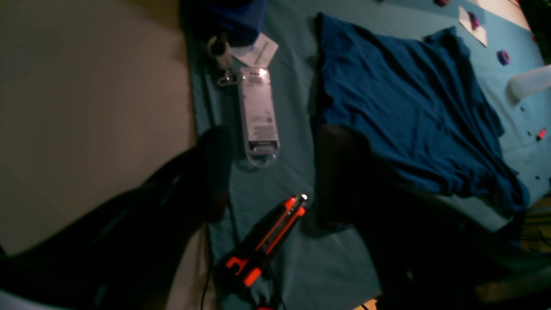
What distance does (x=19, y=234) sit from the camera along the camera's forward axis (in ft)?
0.720

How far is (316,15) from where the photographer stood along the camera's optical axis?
1.449 feet

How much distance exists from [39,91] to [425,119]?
0.636m

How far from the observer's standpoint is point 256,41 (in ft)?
1.225

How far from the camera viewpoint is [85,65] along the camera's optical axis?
0.270 metres

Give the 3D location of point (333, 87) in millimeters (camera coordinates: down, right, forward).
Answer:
(-124, 95, 414)

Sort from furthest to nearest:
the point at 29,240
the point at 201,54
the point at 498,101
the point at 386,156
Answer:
the point at 498,101 > the point at 386,156 > the point at 201,54 > the point at 29,240

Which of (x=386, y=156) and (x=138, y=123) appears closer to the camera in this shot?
(x=138, y=123)

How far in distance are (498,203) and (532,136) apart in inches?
14.70

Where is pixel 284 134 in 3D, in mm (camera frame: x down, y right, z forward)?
(-35, 8, 363)

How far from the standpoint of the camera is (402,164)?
44.7cm

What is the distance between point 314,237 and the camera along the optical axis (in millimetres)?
347

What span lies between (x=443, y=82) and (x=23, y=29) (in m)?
0.746

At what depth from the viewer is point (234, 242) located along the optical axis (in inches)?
11.93

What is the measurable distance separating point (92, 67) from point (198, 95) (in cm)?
12.1

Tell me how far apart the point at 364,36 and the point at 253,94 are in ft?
0.958

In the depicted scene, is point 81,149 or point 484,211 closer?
point 81,149

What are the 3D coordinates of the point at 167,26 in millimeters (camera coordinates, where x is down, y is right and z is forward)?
(-179, -153, 317)

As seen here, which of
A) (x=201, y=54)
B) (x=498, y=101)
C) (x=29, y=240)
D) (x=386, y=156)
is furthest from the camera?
(x=498, y=101)

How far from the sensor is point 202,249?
0.288 meters

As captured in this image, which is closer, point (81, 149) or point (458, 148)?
point (81, 149)

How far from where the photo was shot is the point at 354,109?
43.0 centimetres

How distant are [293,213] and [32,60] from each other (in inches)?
13.90
